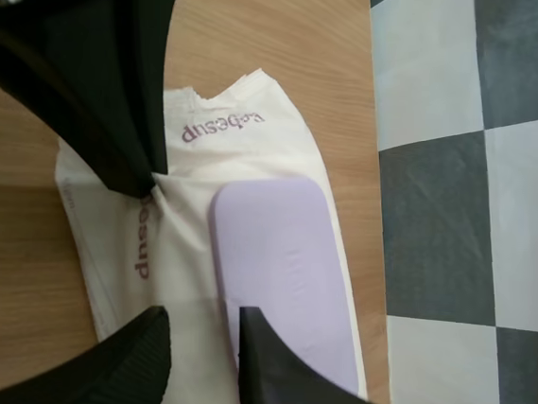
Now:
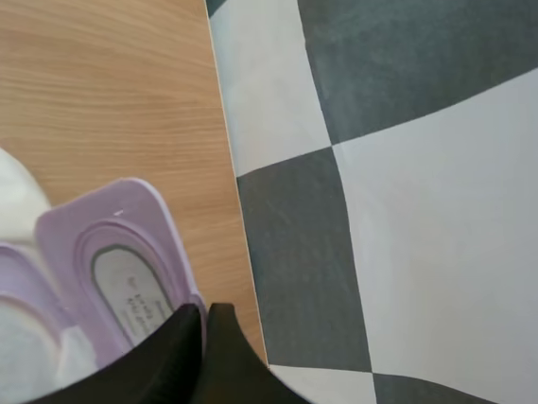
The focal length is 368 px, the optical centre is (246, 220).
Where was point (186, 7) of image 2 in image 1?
[358, 0]
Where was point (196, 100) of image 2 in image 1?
[358, 80]
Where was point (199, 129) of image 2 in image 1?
[358, 104]
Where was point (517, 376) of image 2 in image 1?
out of view
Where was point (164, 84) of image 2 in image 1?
[339, 62]
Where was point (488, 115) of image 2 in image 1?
out of view
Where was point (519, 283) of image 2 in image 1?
out of view
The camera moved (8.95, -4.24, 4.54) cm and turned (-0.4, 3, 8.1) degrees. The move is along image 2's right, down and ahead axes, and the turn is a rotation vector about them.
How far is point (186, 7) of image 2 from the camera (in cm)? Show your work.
In image 1: (358, 0)
Lens distortion: small
Corrected for the turn = (358, 0) rotated by (0.4, -3, -8.1) degrees = (306, -13)
Disparity in x = 306 - 186 = 120 px
Pixels from centre = 306 - 246 = 60 px
Depth = (focal length * move right - pixels from centre * move ahead) / disparity = (368 * 8.95 - 60 * 4.54) / 120 = (3293.6 - 272.4) / 120 = 3021.2 / 120 = 25.2 cm
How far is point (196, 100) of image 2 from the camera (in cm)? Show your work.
In image 1: (358, 80)
Lens distortion: small
Corrected for the turn = (358, 80) rotated by (0.4, -3, -8.1) degrees = (317, 66)
Disparity in x = 317 - 196 = 121 px
Pixels from centre = 317 - 246 = 71 px
Depth = (focal length * move right - pixels from centre * move ahead) / disparity = (368 * 8.95 - 71 * 4.54) / 121 = (3293.6 - 322.34) / 121 = 2971.26 / 121 = 24.6 cm
